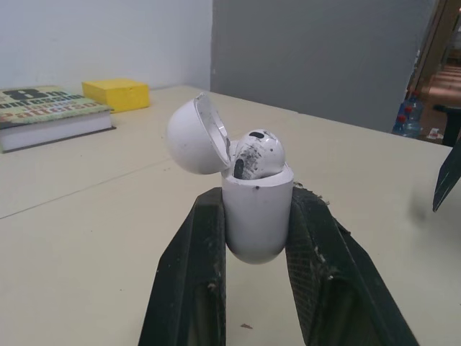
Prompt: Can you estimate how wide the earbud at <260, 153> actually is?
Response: 13mm.

